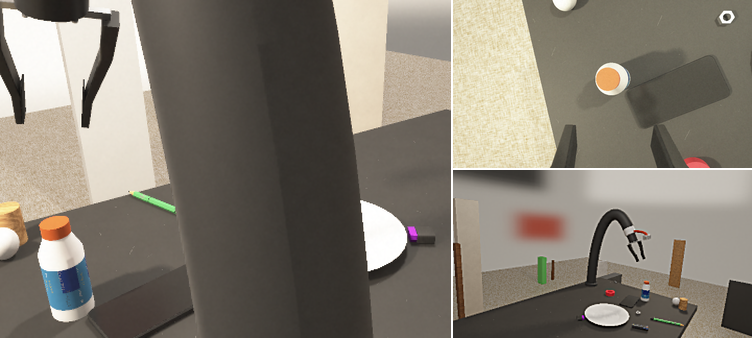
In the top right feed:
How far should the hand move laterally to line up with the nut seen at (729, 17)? 200 mm right
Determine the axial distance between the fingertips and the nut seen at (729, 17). 227 mm
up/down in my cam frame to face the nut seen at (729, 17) Up
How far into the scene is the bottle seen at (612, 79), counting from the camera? 244 mm
